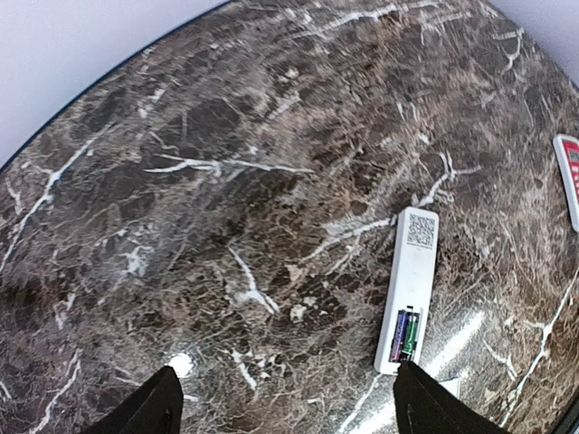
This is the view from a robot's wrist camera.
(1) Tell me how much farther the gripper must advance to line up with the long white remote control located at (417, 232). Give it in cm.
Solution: 16.9 cm
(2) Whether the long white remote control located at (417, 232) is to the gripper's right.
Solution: Yes
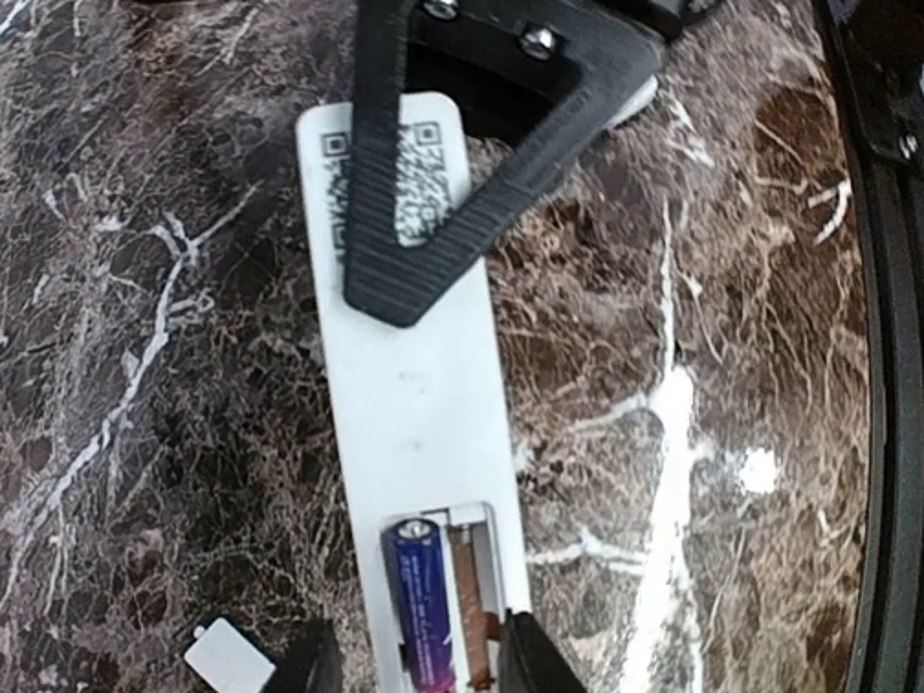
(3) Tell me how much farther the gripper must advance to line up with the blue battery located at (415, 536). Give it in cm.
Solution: 2.9 cm
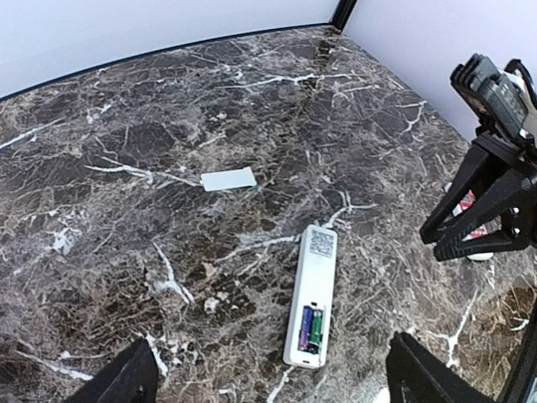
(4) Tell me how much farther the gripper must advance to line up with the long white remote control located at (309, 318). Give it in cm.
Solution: 15.7 cm
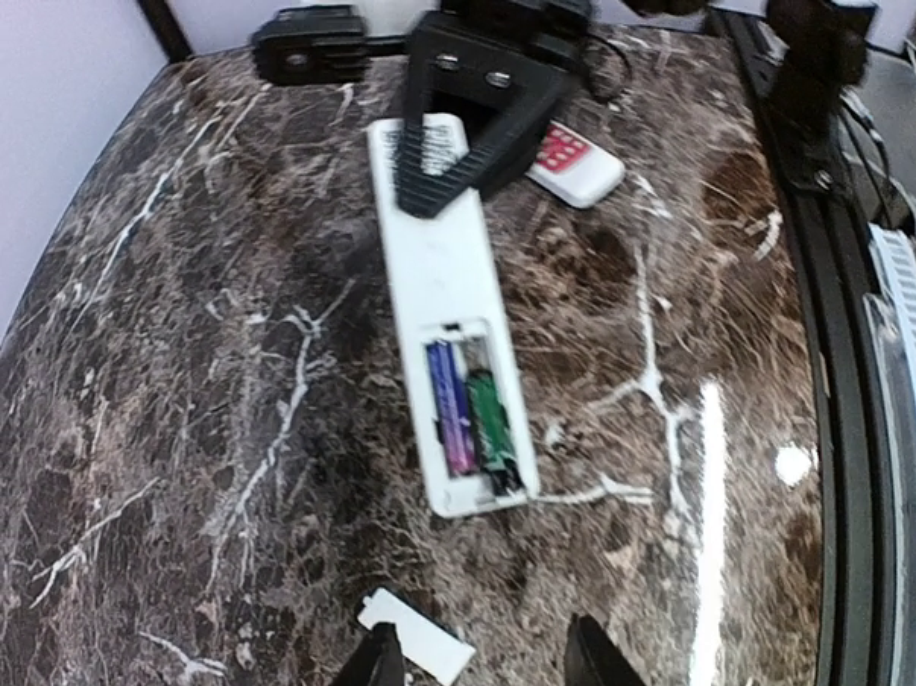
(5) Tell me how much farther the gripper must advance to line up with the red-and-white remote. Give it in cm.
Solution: 32.1 cm
